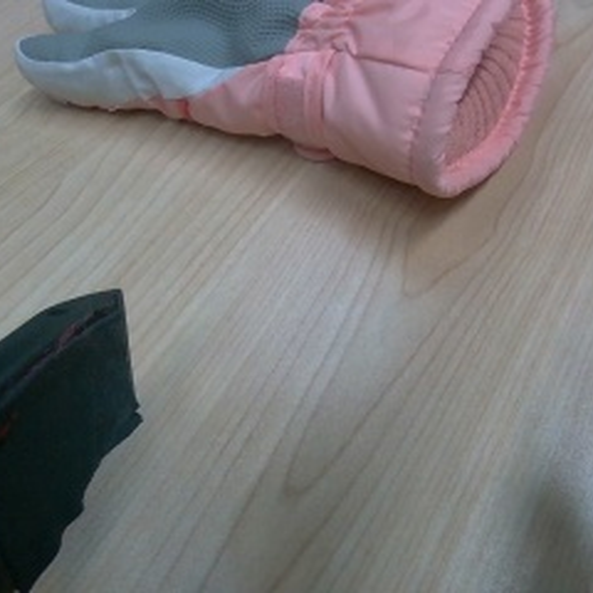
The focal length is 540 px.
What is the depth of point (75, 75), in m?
0.197
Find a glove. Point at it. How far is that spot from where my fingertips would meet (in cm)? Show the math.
Where the fingertips would meet: at (379, 332), depth ≈ 11.4 cm
Glove: at (394, 82), depth ≈ 13.8 cm
Forward = object depth - fingertip depth = 13.8 - 11.4 = 2.4 cm
Right of the fingertips ≈ 0.6 cm
Down from the fingertips ≈ -6.3 cm
Distance = sqrt(forward^2 + right^2 + down^2) = sqrt(2.4^2 + 0.6^2 + (-6.3)^2) = 6.8 cm
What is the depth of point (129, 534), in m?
0.116
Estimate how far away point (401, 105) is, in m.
0.137
